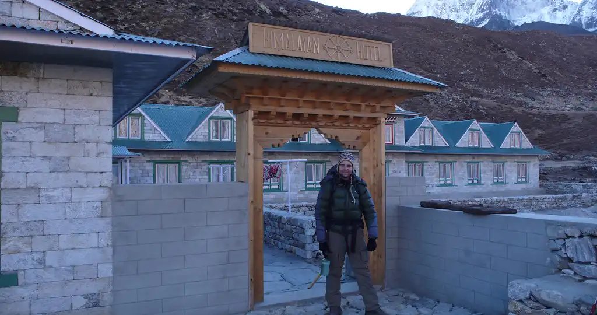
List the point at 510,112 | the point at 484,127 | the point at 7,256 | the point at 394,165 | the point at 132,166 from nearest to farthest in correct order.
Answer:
the point at 7,256, the point at 132,166, the point at 394,165, the point at 484,127, the point at 510,112

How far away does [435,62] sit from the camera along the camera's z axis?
246 ft

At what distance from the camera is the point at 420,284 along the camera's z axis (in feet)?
22.6

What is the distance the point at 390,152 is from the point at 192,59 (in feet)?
69.2

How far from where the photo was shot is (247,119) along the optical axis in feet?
20.5

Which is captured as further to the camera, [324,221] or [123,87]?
[123,87]

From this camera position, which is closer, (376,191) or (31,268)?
(31,268)

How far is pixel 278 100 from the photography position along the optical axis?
648cm

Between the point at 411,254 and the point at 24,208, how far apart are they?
17.8ft

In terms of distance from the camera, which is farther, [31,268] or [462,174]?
[462,174]

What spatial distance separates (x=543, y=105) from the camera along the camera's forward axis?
64000 mm

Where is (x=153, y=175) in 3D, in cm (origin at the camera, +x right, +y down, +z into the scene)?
(-679, 83, 2064)

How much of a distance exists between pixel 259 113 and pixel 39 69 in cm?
278

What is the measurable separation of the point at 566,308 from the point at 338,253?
254cm

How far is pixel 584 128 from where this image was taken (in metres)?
50.8

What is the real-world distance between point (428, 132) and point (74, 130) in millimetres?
24797

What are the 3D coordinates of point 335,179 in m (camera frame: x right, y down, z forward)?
(0.48, 0.29, 5.71)

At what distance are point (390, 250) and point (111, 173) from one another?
446 cm

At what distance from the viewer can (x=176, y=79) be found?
46219 millimetres

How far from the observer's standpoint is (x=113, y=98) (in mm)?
7750

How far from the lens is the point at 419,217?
695 cm

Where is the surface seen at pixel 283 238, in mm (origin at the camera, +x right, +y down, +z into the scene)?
(-390, 2039, 11164)

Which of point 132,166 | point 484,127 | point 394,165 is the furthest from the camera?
point 484,127
